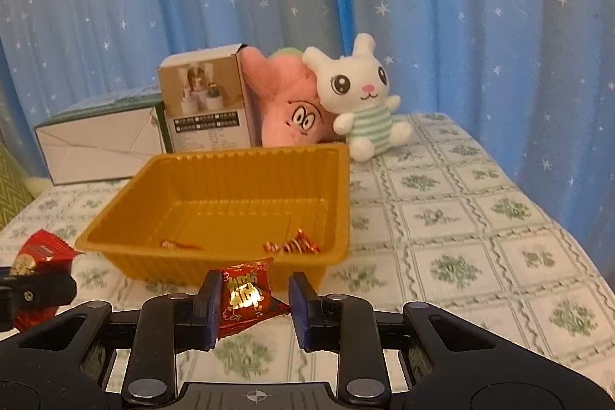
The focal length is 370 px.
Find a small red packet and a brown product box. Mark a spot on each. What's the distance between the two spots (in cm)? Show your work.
Small red packet: pixel (42, 255), depth ≈ 19.0 cm
Brown product box: pixel (205, 93), depth ≈ 57.8 cm
Offset in the image plane ≈ 19.9 cm
Depth offset = 57.8 − 19.0 = 38.8 cm
Straight-line distance = √(offset in the image plane² + depth offset²) = √(19.9² + 38.8²) = 43.6 cm
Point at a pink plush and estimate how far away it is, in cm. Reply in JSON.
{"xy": [282, 84], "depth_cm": 57.9}
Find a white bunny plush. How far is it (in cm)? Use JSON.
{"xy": [352, 84], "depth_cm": 51.9}
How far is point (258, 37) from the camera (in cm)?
80.6
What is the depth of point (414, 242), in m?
0.377
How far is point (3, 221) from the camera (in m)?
1.077
